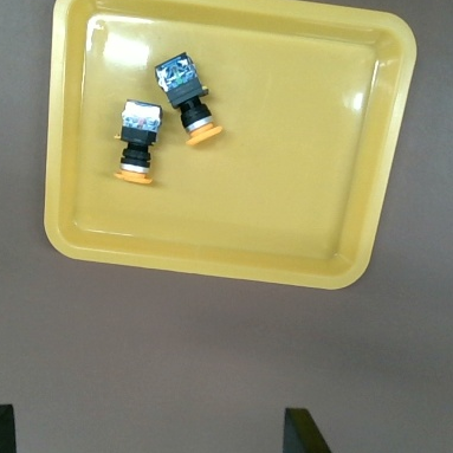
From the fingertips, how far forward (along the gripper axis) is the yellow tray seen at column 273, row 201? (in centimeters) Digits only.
32.7
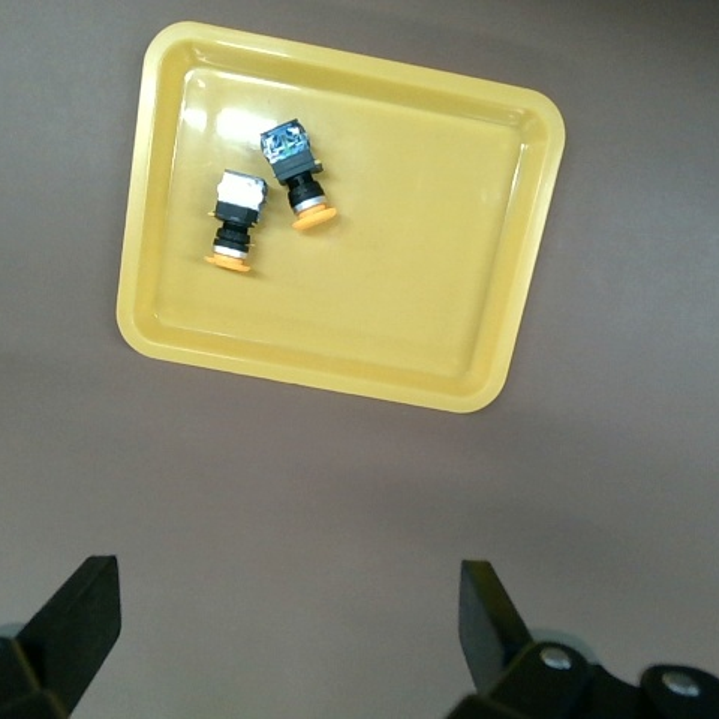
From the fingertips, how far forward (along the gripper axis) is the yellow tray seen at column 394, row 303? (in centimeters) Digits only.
35.6
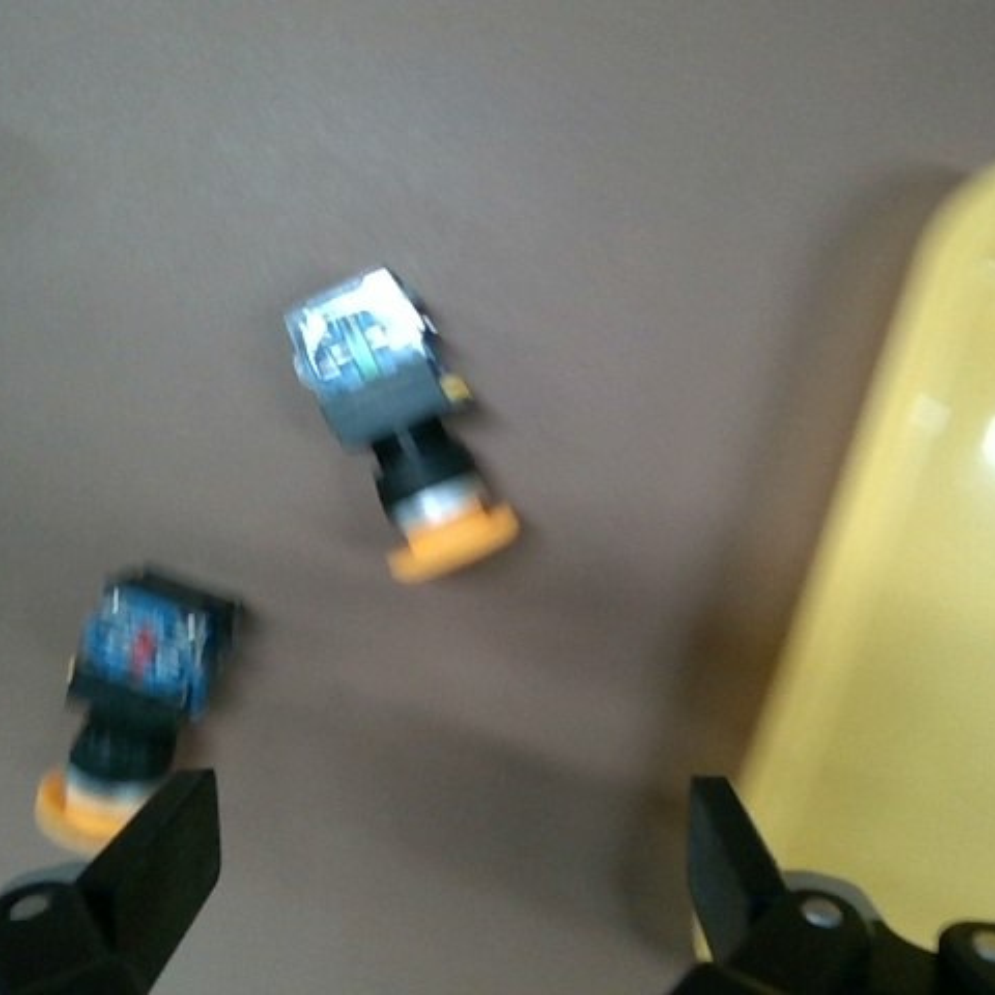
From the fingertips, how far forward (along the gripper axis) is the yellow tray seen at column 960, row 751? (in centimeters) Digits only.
8.4
